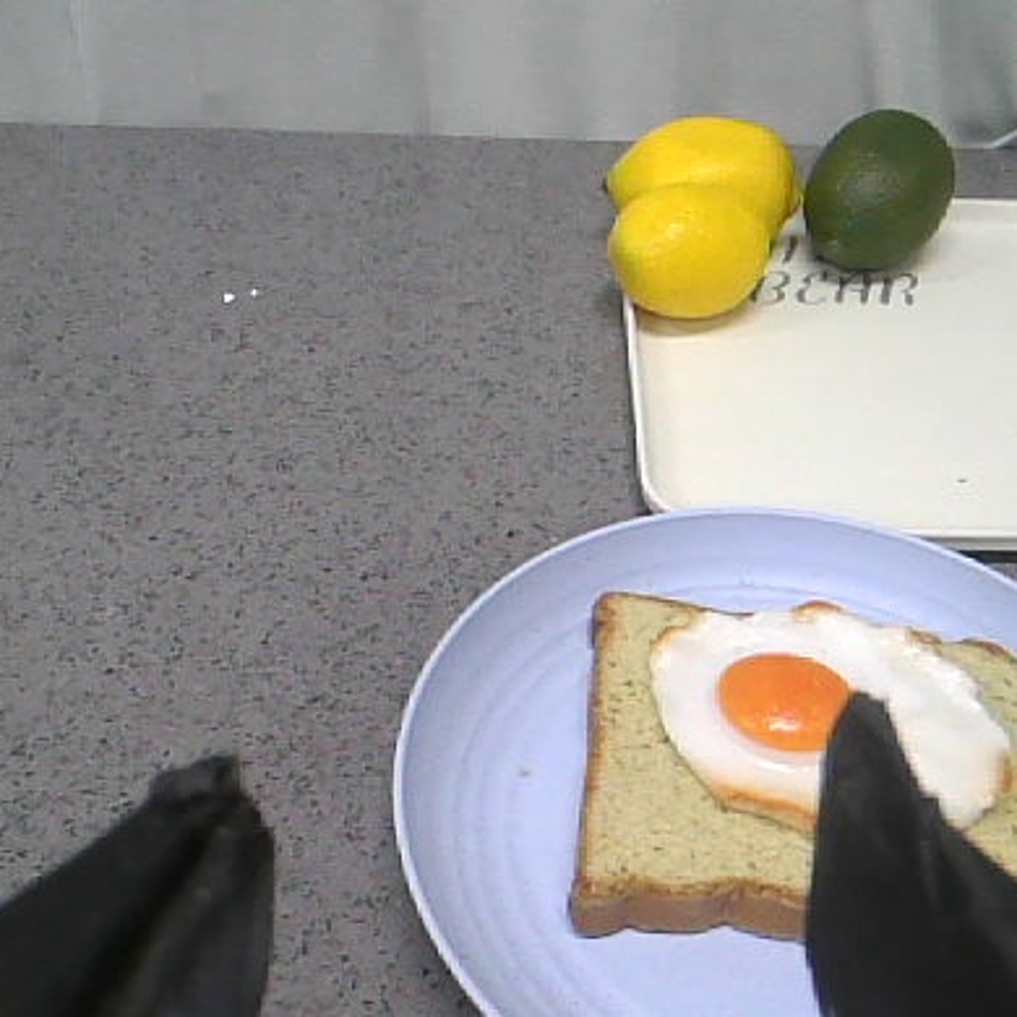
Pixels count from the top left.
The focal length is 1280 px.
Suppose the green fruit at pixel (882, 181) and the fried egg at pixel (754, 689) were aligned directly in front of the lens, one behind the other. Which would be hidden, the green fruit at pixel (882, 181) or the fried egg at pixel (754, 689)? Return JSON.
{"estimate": "the green fruit"}
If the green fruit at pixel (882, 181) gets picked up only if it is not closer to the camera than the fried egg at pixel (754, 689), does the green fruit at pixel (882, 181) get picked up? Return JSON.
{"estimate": "yes"}
